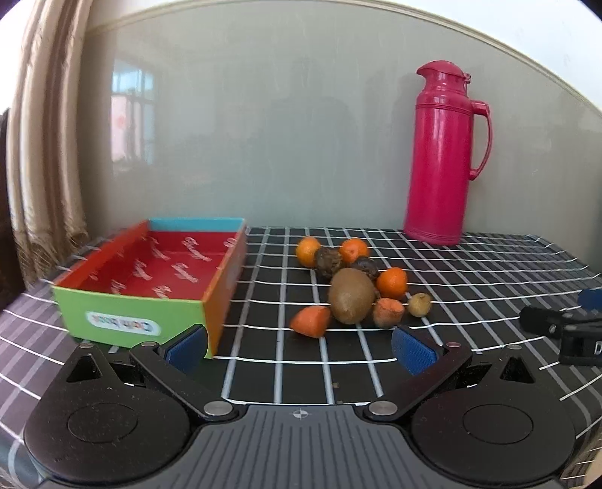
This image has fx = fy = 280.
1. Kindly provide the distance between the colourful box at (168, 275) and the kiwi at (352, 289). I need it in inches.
9.6 in.
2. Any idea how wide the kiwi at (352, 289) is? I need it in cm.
4.6 cm.
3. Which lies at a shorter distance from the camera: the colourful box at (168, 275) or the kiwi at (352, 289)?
The kiwi.
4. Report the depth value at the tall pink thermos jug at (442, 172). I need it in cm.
48.1 cm.
